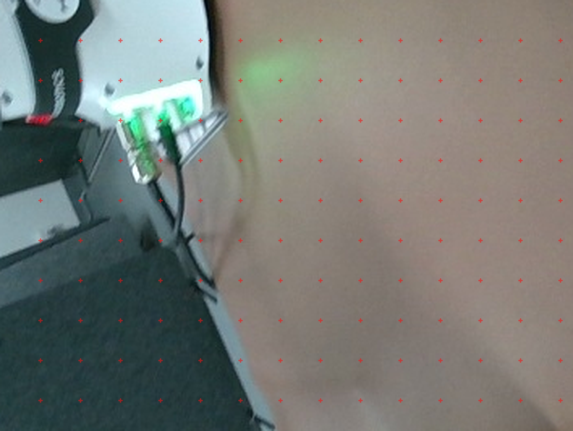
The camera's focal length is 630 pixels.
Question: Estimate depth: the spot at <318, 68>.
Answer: 43.8 centimeters

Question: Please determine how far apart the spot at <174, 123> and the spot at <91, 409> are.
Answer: 236.6 centimeters

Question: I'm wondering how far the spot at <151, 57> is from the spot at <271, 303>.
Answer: 25.2 centimeters

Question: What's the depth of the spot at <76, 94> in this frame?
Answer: 50.1 centimeters

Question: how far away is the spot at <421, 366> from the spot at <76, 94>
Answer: 33.3 centimeters

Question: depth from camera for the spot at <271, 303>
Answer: 61.7 centimeters

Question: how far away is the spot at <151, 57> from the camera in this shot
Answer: 51.7 centimeters

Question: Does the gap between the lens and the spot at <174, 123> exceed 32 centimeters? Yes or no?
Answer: yes

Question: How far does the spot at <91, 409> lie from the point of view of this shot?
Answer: 264.1 centimeters

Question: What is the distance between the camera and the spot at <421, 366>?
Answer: 44.3 centimeters

